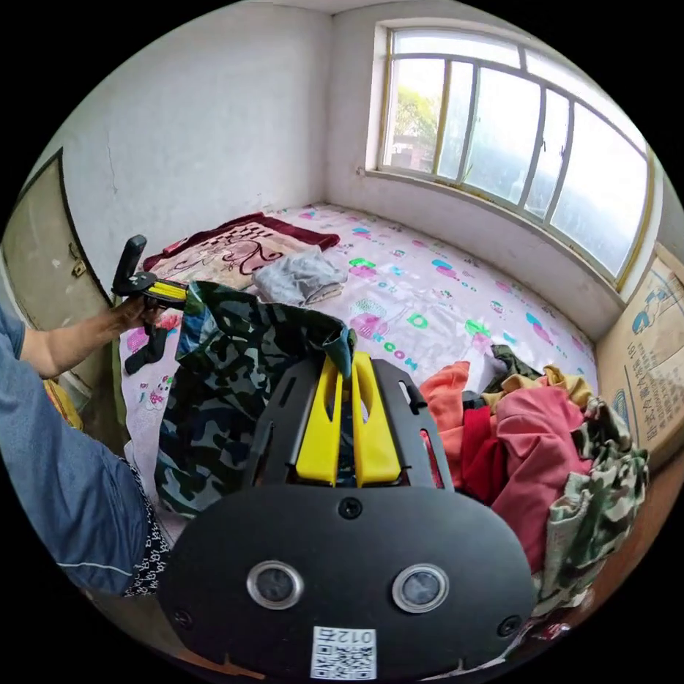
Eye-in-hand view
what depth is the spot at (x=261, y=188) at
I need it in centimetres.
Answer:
197.8cm
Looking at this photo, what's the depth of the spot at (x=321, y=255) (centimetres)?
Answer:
116.1cm
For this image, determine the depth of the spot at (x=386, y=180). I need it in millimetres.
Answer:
1953mm
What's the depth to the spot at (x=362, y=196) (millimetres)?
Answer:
2293mm
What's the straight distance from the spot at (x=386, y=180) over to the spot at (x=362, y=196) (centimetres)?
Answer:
41.7cm
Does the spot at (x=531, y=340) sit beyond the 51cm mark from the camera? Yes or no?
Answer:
yes
